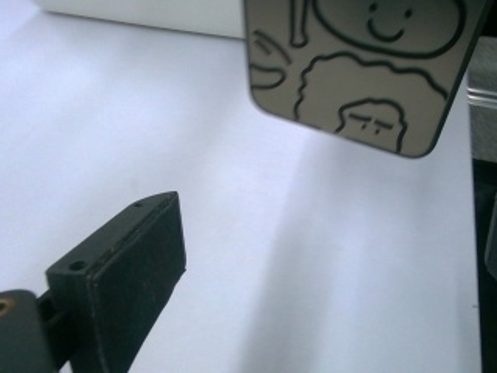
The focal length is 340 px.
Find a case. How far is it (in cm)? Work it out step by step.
Position in the image: (359, 70)
Edge pixels: (249, 79), (462, 79)
Apparent size = 462 − 249 = 213 px
True size ≈ 7.8 cm
Distance from the camera = focal length × true size / apparent size = 340 × 7.8 / 213 = 12.5 cm
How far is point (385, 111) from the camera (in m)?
0.120
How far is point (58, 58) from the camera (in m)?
0.264
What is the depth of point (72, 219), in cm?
18.5
